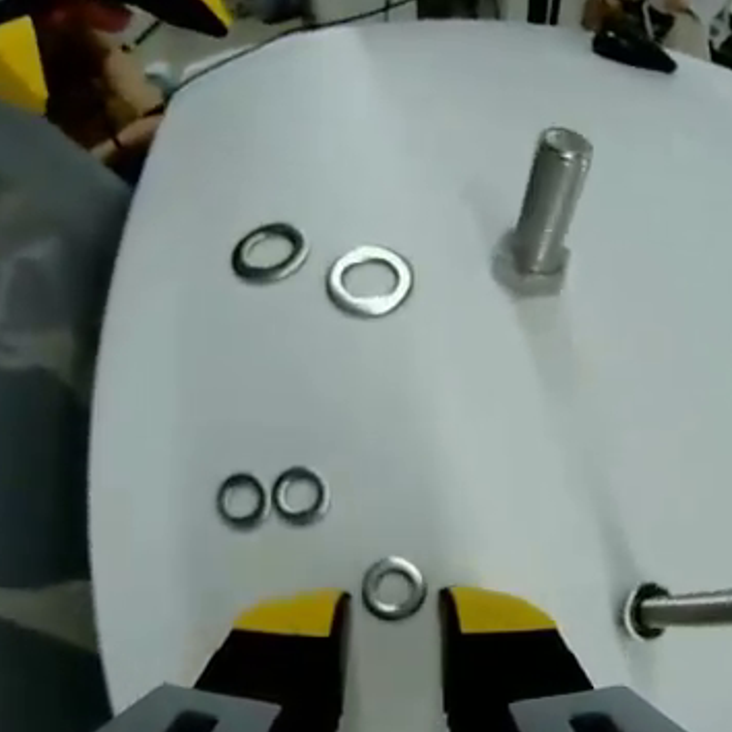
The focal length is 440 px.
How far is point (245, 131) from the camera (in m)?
0.24
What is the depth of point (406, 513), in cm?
13.3
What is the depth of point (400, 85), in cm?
25.7
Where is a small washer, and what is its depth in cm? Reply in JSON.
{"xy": [364, 255], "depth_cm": 17.9}
